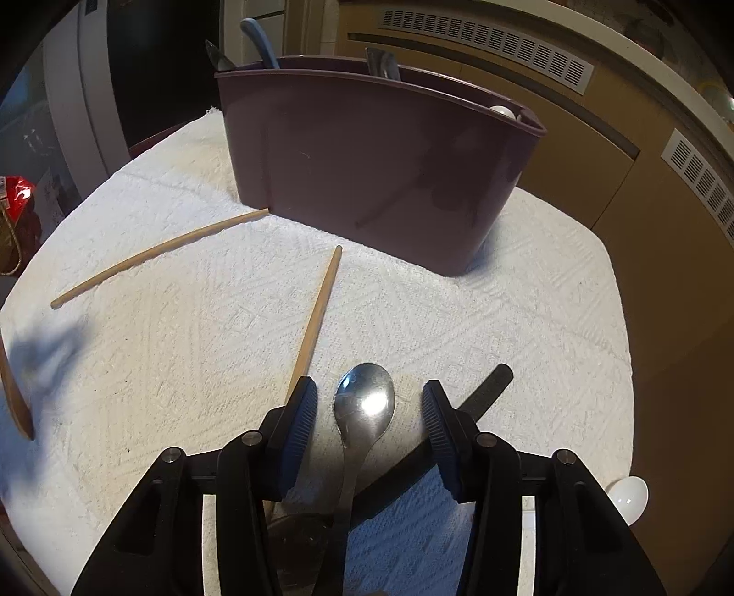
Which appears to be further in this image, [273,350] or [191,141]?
[191,141]

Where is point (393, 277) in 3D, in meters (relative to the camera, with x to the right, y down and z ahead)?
(0.015, -0.020, 0.164)

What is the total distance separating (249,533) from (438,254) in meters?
0.156

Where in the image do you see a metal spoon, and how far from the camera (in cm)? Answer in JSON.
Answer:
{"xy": [364, 411], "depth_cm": 11.2}

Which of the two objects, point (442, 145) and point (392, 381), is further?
point (392, 381)

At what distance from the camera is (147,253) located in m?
0.152

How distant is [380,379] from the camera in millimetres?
119

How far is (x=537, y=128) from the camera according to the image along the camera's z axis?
0.306 feet

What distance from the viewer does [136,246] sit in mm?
156

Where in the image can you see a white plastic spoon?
(629, 493)

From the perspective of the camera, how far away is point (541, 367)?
0.143 meters

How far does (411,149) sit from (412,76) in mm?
83

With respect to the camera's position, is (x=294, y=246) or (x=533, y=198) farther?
(x=533, y=198)

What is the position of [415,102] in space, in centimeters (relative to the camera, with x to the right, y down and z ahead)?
(2.0, -8.7, 9.4)

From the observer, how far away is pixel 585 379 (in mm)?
141

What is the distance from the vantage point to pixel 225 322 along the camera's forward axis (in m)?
0.136

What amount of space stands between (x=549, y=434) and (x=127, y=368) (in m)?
0.235

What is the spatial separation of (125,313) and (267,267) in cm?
10.0

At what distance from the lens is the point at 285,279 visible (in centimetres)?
15.5

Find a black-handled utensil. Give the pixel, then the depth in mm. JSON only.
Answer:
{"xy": [481, 389], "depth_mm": 131}
